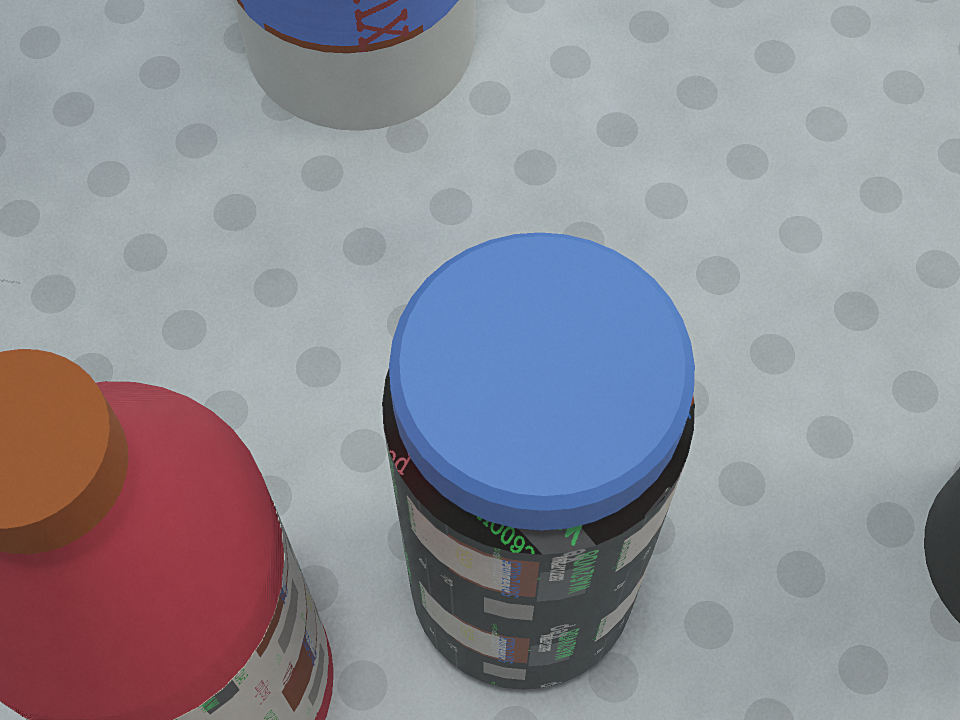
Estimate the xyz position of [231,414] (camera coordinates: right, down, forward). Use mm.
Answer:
(-72, 16, 411)

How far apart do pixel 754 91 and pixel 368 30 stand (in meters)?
0.131

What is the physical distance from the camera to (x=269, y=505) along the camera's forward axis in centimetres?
27.1

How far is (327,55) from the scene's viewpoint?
41.7 cm

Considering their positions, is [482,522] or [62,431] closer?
[62,431]

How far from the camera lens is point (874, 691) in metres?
0.377

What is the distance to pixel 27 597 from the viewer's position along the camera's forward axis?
237 mm

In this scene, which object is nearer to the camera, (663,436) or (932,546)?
(663,436)

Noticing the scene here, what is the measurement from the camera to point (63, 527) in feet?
0.722

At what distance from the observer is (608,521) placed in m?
0.263

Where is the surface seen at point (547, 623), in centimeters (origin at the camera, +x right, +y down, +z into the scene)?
(1.5, 5.8, 31.0)

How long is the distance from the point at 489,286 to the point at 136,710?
0.329 feet

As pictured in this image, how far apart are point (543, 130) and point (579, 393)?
8.35 inches

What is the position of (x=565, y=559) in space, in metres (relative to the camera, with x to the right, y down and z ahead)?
(0.016, 0.038, 0.267)

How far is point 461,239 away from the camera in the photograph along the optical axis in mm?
435

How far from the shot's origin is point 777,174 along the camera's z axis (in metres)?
0.445

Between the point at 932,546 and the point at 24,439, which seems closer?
the point at 24,439

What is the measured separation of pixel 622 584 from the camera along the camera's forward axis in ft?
1.004

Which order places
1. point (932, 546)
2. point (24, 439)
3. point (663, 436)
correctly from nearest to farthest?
point (24, 439) < point (663, 436) < point (932, 546)

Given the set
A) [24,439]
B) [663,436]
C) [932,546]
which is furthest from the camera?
[932,546]

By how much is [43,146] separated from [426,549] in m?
0.228

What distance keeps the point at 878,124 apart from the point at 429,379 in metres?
0.252

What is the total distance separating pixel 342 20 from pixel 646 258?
11.5cm
